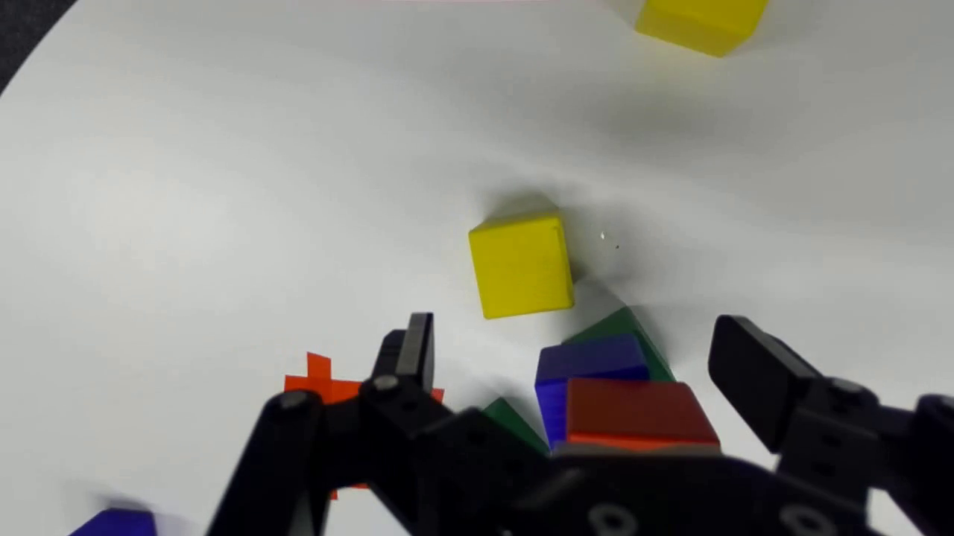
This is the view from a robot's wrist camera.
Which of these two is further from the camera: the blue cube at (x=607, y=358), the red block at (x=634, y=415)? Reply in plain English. The blue cube is further away.
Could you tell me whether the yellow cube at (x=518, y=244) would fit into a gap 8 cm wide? yep
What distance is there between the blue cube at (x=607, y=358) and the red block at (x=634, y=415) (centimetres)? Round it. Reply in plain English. roughly 5 cm
